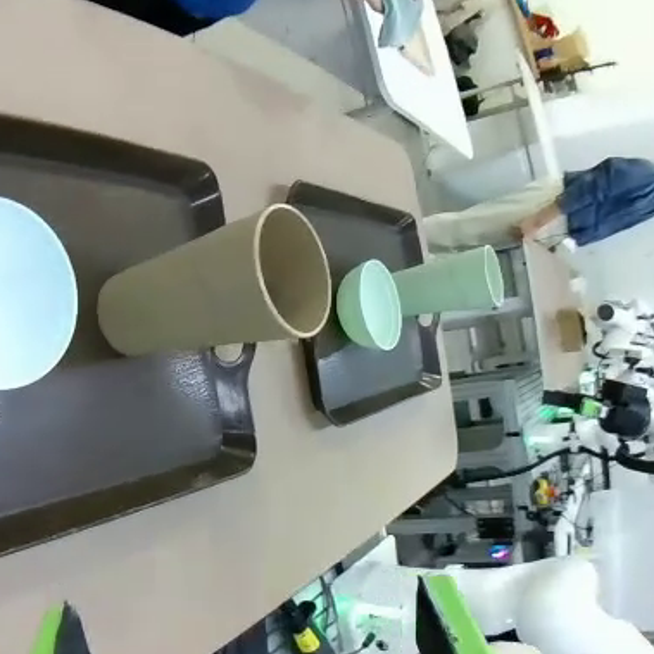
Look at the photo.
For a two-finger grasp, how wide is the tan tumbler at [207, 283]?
approximately 7.1 centimeters
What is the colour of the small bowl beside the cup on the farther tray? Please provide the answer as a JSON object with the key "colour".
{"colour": "light green"}
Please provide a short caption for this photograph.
Cups and bowls rest on trays on a table in a busy workspace.
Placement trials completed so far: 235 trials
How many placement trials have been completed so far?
235 trials
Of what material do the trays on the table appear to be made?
Apparently plastic
